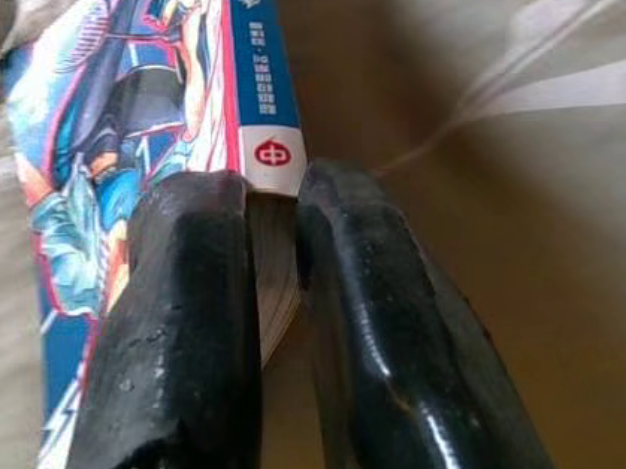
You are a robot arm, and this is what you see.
Operator: Pixel (338, 283) or pixel (67, 305): which one is nearer the camera?
Robot: Pixel (338, 283)
Operator: Pixel (108, 99) or pixel (313, 179): which one is nearer the camera?
Robot: Pixel (313, 179)
Operator: Pixel (145, 54) or pixel (584, 262): which one is nearer the camera?
Robot: Pixel (584, 262)
Operator: Is the separation between pixel (67, 102) and the camera under 9 cm?
Robot: No
Operator: Distance from pixel (67, 102) to pixel (145, 54)? I need it in centimeters.
Robot: 4.9 cm
